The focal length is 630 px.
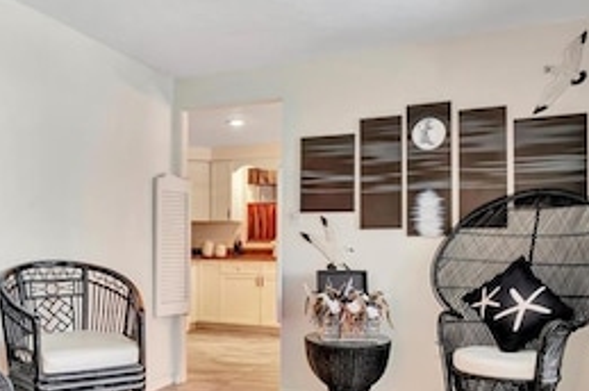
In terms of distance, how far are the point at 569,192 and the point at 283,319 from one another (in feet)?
6.39

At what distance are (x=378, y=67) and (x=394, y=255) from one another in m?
1.24

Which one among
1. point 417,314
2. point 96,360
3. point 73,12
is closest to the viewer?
point 96,360

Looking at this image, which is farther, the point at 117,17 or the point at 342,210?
the point at 342,210

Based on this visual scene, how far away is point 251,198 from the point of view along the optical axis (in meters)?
8.62

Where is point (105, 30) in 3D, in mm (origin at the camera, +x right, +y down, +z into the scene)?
(-1152, -986, 3726)

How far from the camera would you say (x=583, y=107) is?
3.97m

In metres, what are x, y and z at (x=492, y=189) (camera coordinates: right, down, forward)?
(1.14, -0.02, 4.09)

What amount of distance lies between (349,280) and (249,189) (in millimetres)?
4575

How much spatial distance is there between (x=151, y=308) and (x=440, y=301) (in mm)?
1916

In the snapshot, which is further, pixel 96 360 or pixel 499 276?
pixel 499 276

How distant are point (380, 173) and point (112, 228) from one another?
5.88ft

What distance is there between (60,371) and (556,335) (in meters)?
2.36

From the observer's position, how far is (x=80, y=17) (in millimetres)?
3486

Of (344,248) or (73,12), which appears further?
(344,248)

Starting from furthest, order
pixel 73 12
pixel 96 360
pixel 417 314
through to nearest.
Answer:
1. pixel 417 314
2. pixel 73 12
3. pixel 96 360

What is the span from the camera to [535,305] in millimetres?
3535

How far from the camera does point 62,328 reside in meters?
3.39

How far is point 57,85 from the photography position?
355 cm

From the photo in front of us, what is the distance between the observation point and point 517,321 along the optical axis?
3511mm

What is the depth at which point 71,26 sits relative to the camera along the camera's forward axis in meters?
3.62

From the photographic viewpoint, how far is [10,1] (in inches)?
125

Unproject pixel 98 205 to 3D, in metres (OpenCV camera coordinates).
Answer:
(-1.26, 0.07, 3.87)
